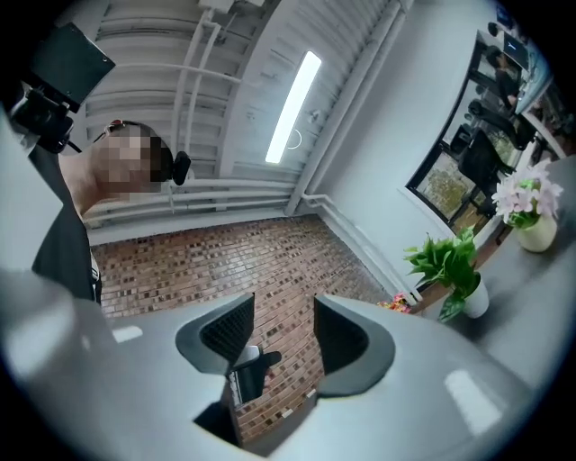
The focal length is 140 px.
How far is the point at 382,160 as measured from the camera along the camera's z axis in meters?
1.815

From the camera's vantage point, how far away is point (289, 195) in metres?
2.360

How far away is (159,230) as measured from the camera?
49.68 inches

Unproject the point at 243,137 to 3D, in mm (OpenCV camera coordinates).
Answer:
(-581, -1227, 1582)

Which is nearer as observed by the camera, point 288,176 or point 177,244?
point 177,244

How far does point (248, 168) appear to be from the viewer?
199.5 cm

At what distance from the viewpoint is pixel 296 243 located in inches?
79.39

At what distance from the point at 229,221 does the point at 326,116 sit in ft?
7.873

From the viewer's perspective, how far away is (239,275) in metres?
1.326

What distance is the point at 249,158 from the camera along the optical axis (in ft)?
6.126

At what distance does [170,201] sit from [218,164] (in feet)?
2.376

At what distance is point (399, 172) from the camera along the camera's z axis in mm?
1652

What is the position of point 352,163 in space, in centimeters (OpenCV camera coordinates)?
(119.4, -119.1, 220.6)

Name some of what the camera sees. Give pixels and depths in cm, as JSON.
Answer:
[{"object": "brick wall", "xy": [271, 262], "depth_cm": 160.2}]

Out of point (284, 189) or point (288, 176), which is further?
point (288, 176)

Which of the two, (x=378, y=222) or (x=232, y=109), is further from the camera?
(x=378, y=222)

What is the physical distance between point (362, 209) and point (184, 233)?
267.4cm

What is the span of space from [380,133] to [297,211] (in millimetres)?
2016
